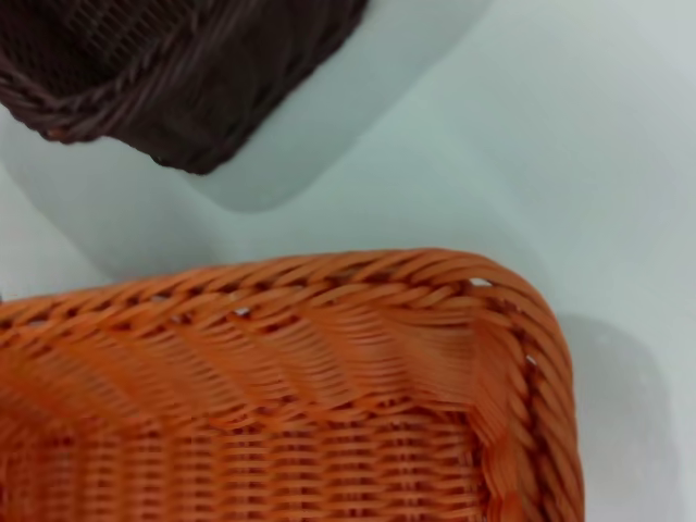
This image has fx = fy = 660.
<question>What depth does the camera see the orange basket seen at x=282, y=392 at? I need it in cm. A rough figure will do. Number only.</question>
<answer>27</answer>
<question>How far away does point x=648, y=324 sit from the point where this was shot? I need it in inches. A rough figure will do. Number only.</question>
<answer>11</answer>
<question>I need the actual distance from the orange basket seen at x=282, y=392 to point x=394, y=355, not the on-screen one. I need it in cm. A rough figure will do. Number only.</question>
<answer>6</answer>
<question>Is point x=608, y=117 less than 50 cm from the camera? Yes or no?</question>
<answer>yes</answer>
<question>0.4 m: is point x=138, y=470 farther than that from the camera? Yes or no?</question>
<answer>no</answer>
